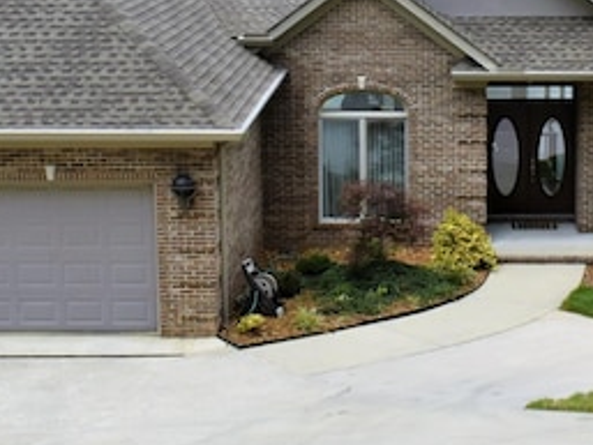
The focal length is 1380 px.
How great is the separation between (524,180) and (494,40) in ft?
8.68

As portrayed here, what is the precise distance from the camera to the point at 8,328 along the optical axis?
17599 millimetres

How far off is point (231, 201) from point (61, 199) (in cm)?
220

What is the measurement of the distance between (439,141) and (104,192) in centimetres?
599

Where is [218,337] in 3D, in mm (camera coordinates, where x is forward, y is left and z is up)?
(17112, 947, -1403)

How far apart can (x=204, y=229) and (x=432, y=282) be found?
151 inches

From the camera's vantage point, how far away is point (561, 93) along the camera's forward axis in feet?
73.2

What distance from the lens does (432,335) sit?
17167 millimetres

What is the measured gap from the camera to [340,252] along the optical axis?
21.2 metres

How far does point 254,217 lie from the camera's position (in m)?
20.4

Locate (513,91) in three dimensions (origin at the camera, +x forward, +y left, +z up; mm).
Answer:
(22388, -3560, 2156)

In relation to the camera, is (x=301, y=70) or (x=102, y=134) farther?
(x=301, y=70)

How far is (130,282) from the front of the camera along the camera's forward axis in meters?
17.3

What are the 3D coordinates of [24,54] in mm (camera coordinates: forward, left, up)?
(17730, 3440, 2143)

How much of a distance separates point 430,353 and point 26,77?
6047mm

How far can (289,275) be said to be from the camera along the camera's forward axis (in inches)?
750

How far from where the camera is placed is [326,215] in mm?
21545

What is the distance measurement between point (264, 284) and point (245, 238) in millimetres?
1530

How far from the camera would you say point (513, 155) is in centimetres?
2270

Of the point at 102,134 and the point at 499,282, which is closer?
the point at 102,134
